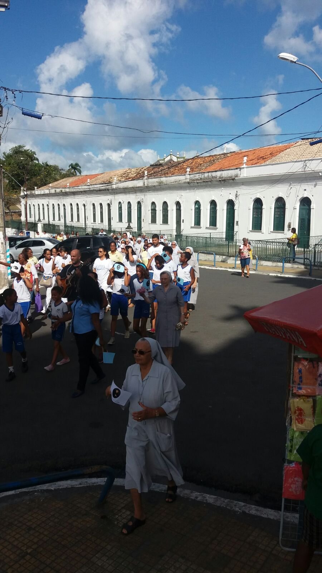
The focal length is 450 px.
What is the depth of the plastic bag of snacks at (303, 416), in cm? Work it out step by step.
Endpoints: (301, 397), (301, 431)
Physical size ≈ 26.1 cm
Size in pixels = 431 − 397 = 34 px
Distance from the camera = focal length × physical size ÷ size in pixels = 450 × 26.1 ÷ 34 = 345.4 cm
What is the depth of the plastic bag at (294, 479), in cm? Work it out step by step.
Endpoints: (293, 462), (293, 500)
Physical size ≈ 28.0 cm
Size in pixels = 500 − 462 = 38 px
Distance from the camera = focal length × physical size ÷ size in pixels = 450 × 28.0 ÷ 38 = 331.6 cm
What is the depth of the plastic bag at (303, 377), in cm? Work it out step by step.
Endpoints: (305, 359), (305, 396)
Physical size ≈ 28.4 cm
Size in pixels = 396 − 359 = 37 px
Distance from the camera = focal length × physical size ÷ size in pixels = 450 × 28.4 ÷ 37 = 345.4 cm
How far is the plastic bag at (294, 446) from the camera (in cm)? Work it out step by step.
Endpoints: (298, 431), (291, 461)
Physical size ≈ 24.0 cm
Size in pixels = √((298 − 291)² + (461 − 431)²) = 31 px
Distance from the camera = focal length × physical size ÷ size in pixels = 450 × 24.0 ÷ 31 = 348.4 cm
